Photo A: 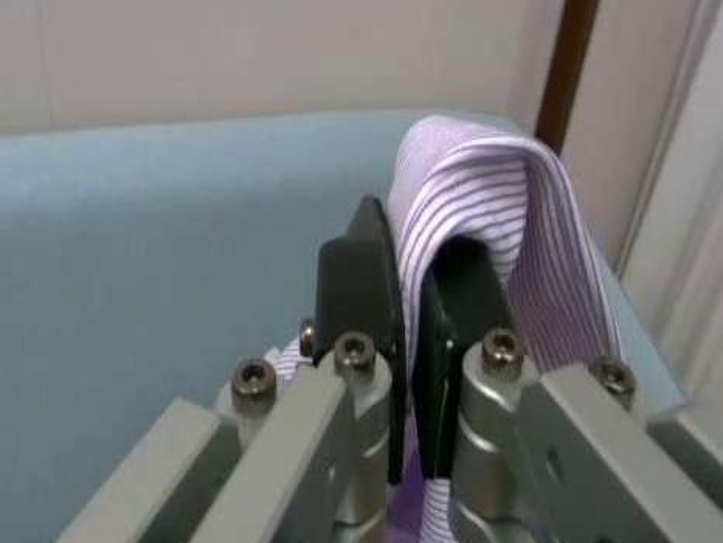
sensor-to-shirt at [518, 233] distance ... 13.0cm.
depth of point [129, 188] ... 52.9cm.
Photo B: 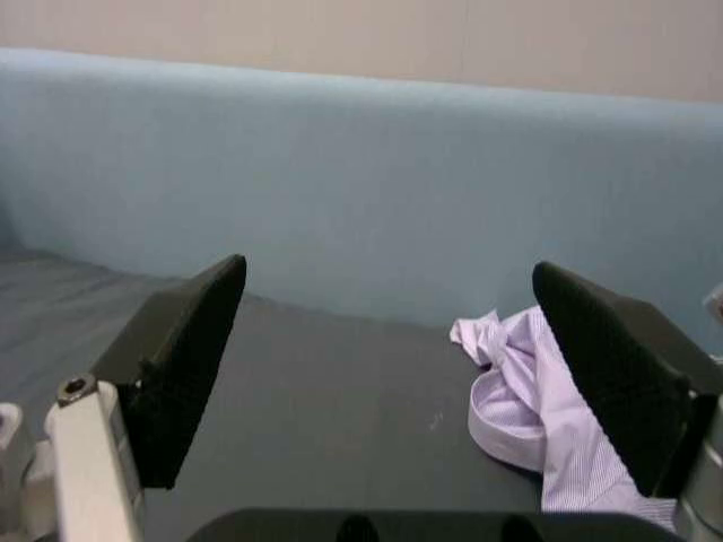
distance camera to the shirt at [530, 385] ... 46.1cm.
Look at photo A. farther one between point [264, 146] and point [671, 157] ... Point [671, 157].
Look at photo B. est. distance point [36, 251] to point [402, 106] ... 92.0cm.
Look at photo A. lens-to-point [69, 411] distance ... 57.0cm.
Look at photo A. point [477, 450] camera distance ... 9.8cm.
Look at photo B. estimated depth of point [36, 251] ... 89.6cm.
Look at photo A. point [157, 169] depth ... 53.8cm.
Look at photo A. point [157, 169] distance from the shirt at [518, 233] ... 49.2cm.
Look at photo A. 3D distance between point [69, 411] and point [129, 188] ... 21.0cm.
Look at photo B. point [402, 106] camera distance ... 68.4cm.
